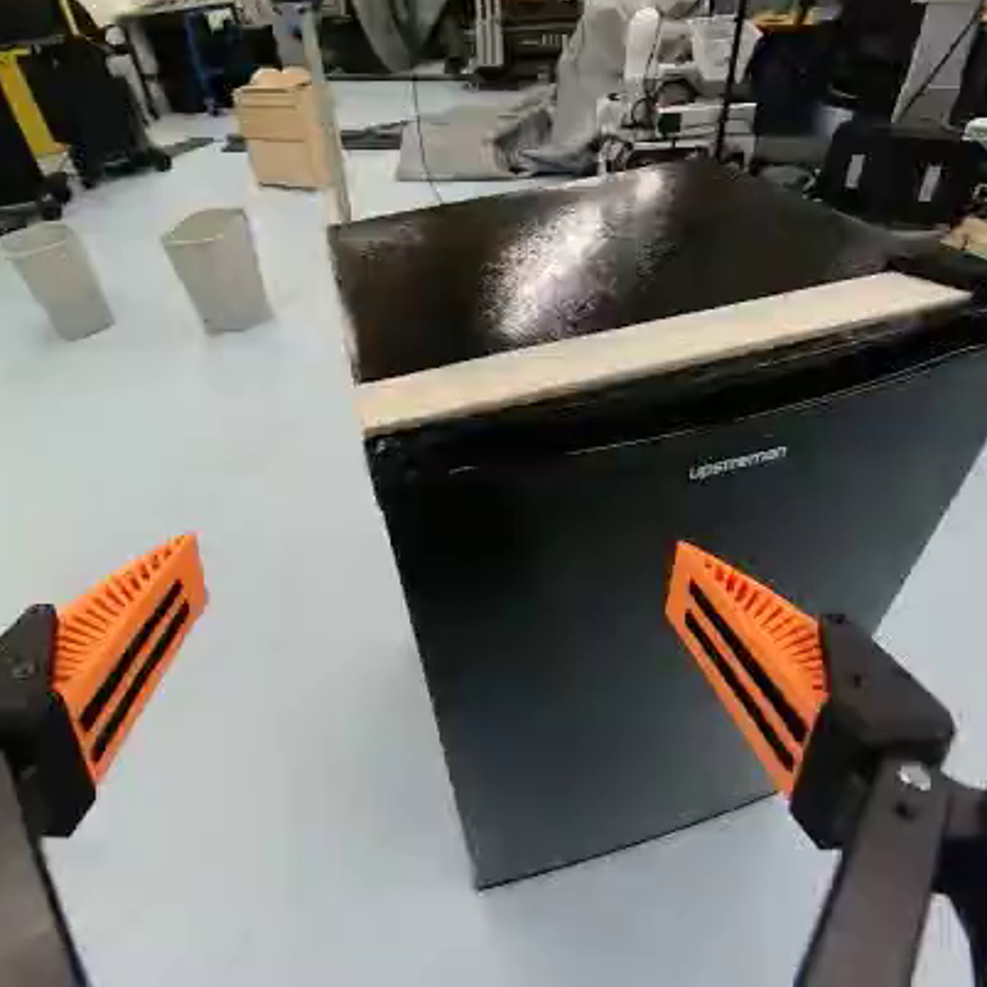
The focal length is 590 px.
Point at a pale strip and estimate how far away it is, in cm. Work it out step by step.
Pixel: (666, 357)
Opposite edges: (359, 412), (948, 287)
Apparent size = √((948 - 359)² + (412 - 287)²) = 602 px
Actual size ≈ 42.4 cm
Depth = focal length × actual size / apparent size = 590 × 42.4 / 602 = 41.6 cm
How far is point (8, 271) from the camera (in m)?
3.056
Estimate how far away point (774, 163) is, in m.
2.328
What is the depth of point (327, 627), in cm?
114.3
